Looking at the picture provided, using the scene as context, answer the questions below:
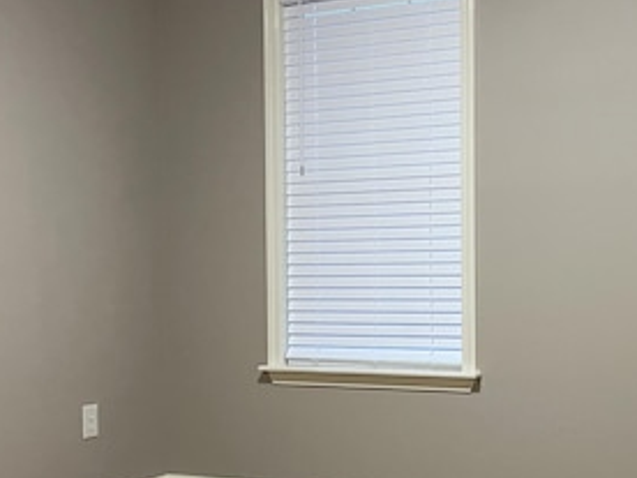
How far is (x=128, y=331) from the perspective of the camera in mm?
4603

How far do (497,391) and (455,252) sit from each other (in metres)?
0.52

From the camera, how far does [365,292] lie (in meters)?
4.36

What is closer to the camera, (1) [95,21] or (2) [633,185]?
(2) [633,185]

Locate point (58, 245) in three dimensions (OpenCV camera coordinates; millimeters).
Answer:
(-943, 28, 4280)

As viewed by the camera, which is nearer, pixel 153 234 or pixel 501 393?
pixel 501 393

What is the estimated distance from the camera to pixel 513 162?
401cm

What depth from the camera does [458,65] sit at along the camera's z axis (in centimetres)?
414

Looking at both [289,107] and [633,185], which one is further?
[289,107]

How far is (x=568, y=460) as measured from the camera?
153 inches

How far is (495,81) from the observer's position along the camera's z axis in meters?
4.06

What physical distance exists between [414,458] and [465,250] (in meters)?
0.79

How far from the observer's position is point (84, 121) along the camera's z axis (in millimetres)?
4436

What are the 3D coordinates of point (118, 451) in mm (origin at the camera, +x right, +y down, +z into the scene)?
(-773, 828, 4508)

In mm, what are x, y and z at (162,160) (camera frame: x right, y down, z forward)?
(-635, -320, 4795)

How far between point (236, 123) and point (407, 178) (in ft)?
2.57

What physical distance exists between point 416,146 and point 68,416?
1.62m

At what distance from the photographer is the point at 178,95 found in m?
4.76

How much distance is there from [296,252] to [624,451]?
4.91 ft

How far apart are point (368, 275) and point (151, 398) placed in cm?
106

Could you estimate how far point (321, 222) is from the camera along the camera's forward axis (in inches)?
176
